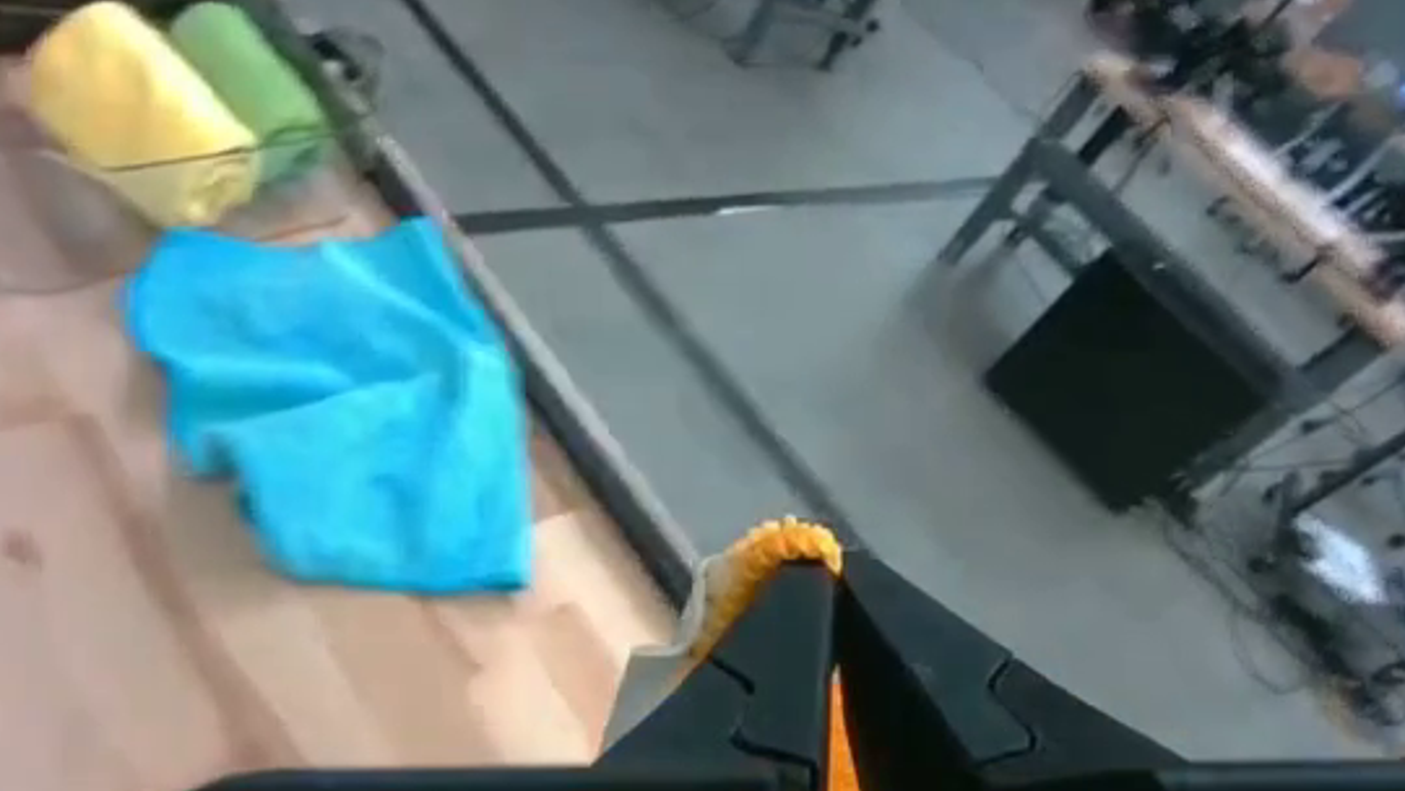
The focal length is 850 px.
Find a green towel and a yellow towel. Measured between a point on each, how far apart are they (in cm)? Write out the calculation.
Green towel: at (217, 37), depth ≈ 55.8 cm
Yellow towel: at (126, 105), depth ≈ 49.6 cm
Difference across the image ≈ 7.1 cm
Depth difference = 55.8 - 49.6 = 6.2 cm
Total distance = √(difference across the image² + depth difference²) = √(7.1² + 6.2²) = 9.4 cm
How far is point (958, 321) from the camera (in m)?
2.950
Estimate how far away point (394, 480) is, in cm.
48.2
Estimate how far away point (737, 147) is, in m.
2.967
